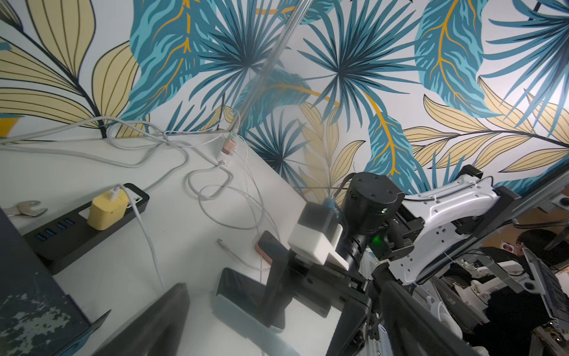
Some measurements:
1. What's the distance between the gripper's fingertips and the black power strip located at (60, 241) (millimeters)? A rough figure will do. Use a full sentence.
From the end effector fingertips to the black power strip it is 326 mm.
2. Which side of the fingers is the yellow charger on, and how far over (millimeters)? A rough figure will do. Use a full sentence.
The off-center distance of the yellow charger from the gripper centerline is 244 mm to the left.
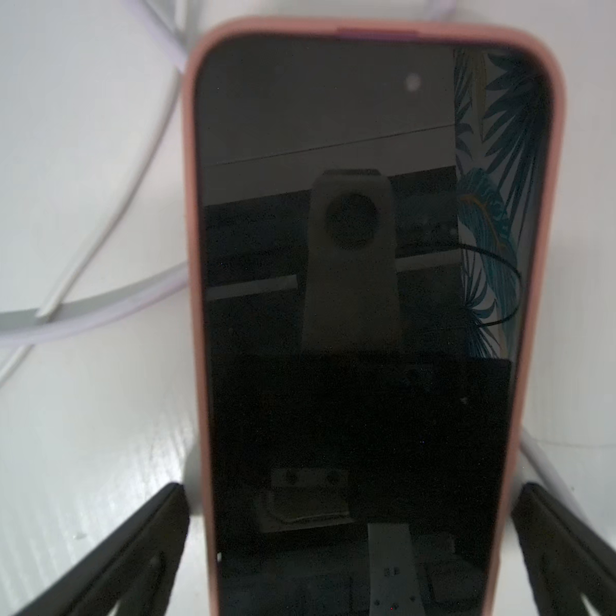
3. What's the distance between the gripper's fingertips and the pink-cased phone (millimeters)? A rough figure will do. Use a full sentence.
From the end effector fingertips to the pink-cased phone it is 107 mm.
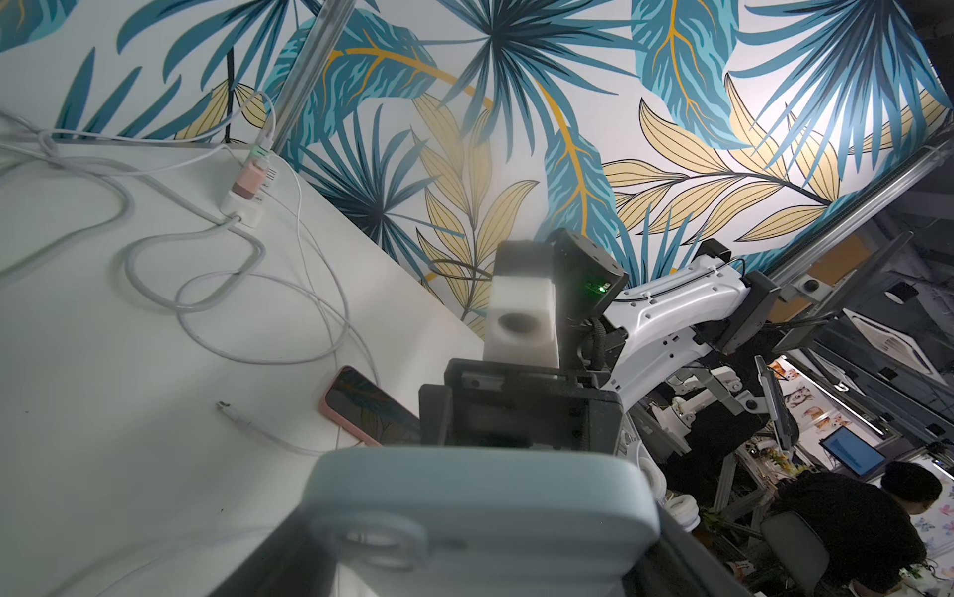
4. What's the distance between the gripper's fingertips and the pink phone (millimeters)? A rough figure will do. Use a full sentence.
From the end effector fingertips to the pink phone it is 350 mm.
